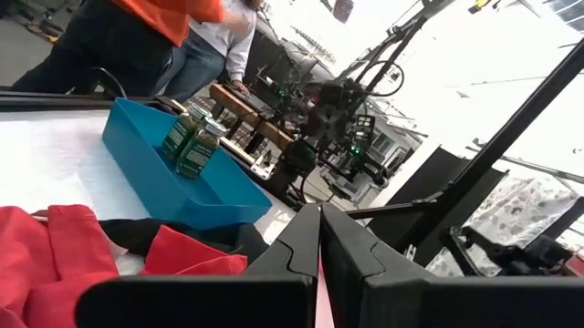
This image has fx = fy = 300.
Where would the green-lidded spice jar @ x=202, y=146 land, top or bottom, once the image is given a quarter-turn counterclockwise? bottom
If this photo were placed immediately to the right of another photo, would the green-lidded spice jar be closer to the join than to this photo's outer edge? yes
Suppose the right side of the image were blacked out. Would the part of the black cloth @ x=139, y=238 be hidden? no
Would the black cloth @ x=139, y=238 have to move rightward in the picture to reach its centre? yes
